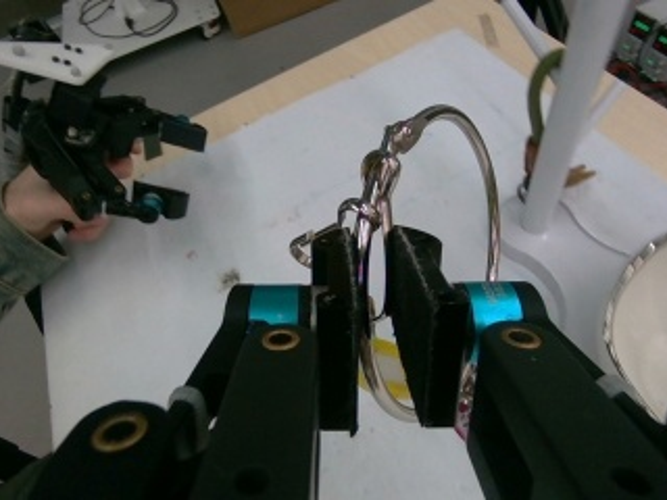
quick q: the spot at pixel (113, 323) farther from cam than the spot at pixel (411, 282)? Yep
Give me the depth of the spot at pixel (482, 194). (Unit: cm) 37.9
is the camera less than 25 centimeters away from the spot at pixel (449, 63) Nope
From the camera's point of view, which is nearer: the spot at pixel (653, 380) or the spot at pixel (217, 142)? spot at pixel (653, 380)
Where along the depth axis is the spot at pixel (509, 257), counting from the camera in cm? 34.3
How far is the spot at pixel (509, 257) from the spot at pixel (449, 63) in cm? 24.2
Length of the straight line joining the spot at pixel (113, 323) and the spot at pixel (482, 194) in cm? 33.1
